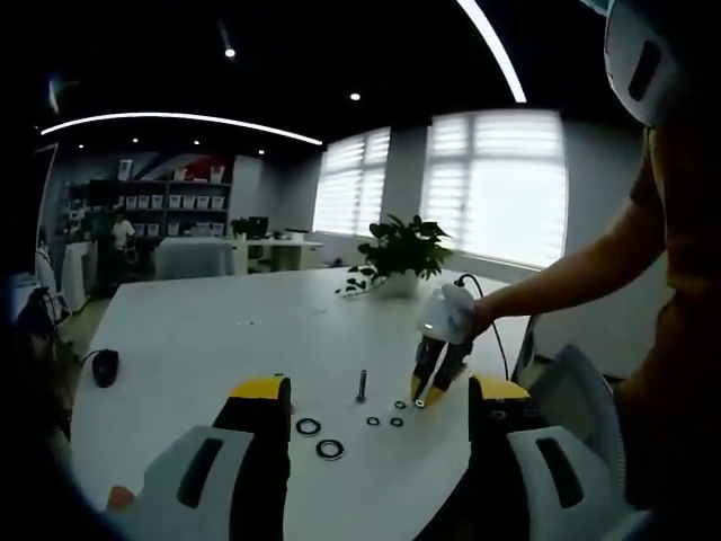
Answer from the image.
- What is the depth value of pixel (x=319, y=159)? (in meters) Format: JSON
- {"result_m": 4.23}
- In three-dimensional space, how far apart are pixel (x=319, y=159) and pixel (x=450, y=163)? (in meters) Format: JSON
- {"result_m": 2.78}
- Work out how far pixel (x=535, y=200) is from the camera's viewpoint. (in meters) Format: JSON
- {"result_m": 1.93}
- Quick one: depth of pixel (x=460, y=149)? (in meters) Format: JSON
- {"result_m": 2.43}
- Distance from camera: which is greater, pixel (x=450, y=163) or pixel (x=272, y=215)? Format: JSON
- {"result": "pixel (x=272, y=215)"}
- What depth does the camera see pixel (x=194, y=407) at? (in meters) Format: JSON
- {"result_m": 0.24}
